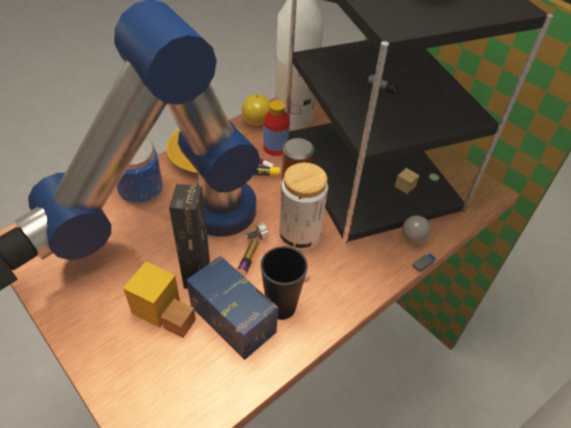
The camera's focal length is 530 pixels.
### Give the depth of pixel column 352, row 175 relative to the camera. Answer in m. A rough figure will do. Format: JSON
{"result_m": 1.02}

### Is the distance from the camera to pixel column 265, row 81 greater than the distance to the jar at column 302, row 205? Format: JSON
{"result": true}

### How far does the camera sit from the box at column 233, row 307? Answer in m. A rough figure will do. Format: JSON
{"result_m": 0.75}

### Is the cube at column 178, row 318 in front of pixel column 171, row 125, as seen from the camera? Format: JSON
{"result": true}

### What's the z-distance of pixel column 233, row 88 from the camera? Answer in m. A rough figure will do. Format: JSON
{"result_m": 2.56}

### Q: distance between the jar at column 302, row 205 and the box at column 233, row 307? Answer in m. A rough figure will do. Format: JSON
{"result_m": 0.19}

